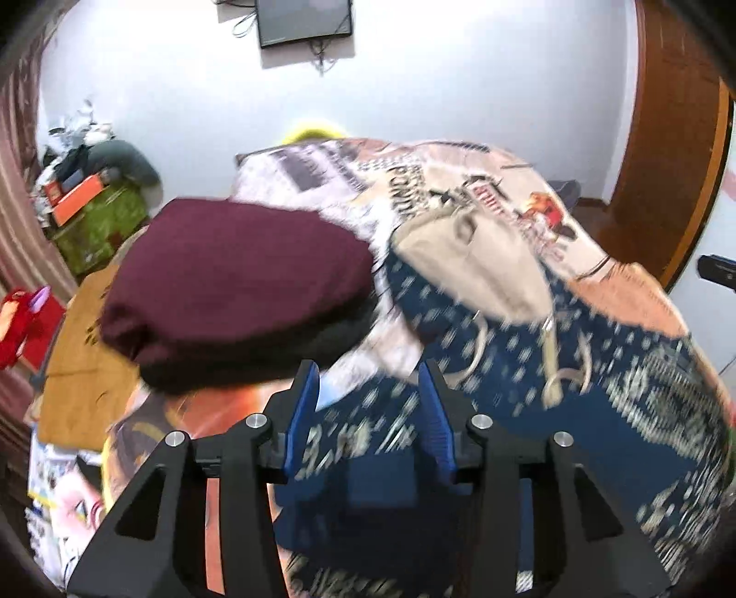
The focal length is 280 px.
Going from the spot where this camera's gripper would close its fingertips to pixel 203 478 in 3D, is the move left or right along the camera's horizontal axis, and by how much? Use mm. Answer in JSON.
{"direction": "left", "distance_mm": 49}

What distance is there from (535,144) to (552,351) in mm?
1628

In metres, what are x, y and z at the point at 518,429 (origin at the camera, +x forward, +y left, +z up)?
(0.178, -0.115, -0.102)

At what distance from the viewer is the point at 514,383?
0.21 meters

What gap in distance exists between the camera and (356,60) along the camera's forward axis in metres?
0.92

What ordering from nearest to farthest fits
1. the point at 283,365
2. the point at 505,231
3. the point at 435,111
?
the point at 283,365 → the point at 505,231 → the point at 435,111

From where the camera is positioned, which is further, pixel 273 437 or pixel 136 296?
pixel 136 296

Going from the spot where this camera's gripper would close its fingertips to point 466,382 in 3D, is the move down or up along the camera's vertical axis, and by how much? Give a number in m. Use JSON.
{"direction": "down", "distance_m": 0.032}

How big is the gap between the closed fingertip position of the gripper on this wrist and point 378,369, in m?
0.13

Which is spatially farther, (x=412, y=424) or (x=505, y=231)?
(x=505, y=231)

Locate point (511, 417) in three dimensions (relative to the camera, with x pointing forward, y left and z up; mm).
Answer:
(187, -112, -94)

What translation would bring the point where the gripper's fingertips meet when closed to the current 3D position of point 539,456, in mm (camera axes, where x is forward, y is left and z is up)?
(-69, -50, -11)

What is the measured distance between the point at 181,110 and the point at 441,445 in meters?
1.54

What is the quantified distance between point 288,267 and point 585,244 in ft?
1.87

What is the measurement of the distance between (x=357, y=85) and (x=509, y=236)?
3.761ft

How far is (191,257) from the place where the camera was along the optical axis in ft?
0.75

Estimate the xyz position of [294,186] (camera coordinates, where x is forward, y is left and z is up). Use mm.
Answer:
(476, 135, 201)

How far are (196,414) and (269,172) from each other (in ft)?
1.46

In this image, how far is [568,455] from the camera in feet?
0.18

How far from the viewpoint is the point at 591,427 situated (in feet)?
0.54

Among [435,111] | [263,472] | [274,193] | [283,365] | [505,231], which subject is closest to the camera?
[263,472]

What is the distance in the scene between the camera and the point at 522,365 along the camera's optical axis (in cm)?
22.6

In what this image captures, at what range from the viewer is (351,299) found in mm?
255

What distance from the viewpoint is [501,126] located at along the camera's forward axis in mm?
1202

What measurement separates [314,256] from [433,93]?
4.225 ft

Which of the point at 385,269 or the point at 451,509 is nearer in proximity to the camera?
the point at 451,509

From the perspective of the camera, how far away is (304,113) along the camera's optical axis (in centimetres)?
107.2
